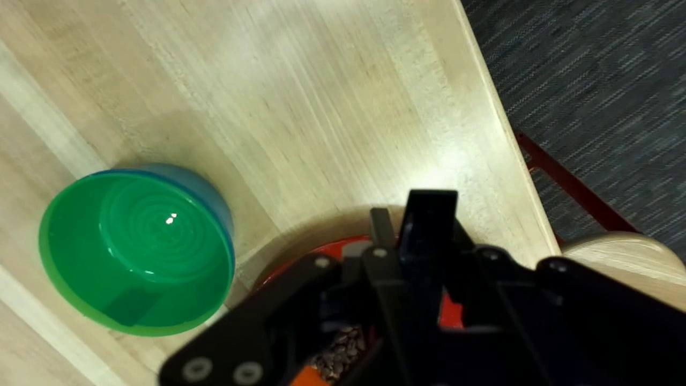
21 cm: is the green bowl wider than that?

No.

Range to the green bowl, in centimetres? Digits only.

29.2

